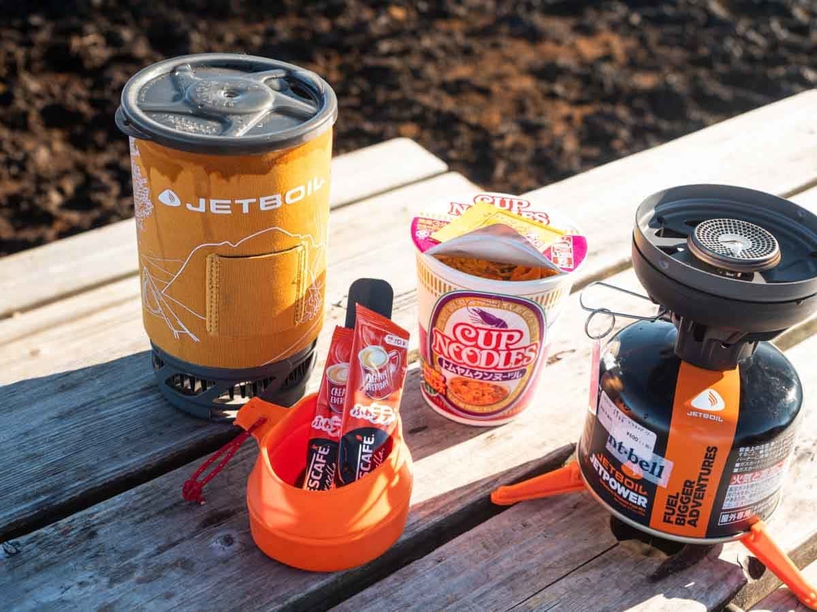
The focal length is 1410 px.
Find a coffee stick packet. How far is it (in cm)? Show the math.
Pixel: (371, 393)
Edge pixels: (356, 480), (384, 317)
Size in the image = √((384 − 356)² + (480 − 317)²) = 165 px
Actual size ≈ 8.3 cm
Distance from the camera = focal length × actual size / size in the image = 1410 × 8.3 / 165 = 70.9 cm
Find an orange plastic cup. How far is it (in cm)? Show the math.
Pixel: (327, 511)
Edge pixels: (235, 423), (391, 545)
Size in the image = √((391 − 235)² + (545 − 423)²) = 198 px
Actual size ≈ 9.7 cm
Distance from the camera = focal length × actual size / size in the image = 1410 × 9.7 / 198 = 69.1 cm
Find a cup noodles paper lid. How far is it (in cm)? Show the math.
Pixel: (506, 201)
Edge pixels: (422, 211), (585, 239)
Size in the image = √((585 − 422)² + (239 − 211)²) = 165 px
Actual size ≈ 9.0 cm
Distance from the camera = focal length × actual size / size in the image = 1410 × 9.0 / 165 = 76.9 cm
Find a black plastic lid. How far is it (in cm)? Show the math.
Pixel: (225, 103)
Edge pixels: (122, 103), (336, 105)
Size in the image = √((336 − 122)² + (105 − 103)²) = 214 px
Actual size ≈ 10.7 cm
Distance from the camera = focal length × actual size / size in the image = 1410 × 10.7 / 214 = 70.5 cm
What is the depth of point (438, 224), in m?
0.76
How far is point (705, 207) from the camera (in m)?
0.70
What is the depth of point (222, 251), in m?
0.71
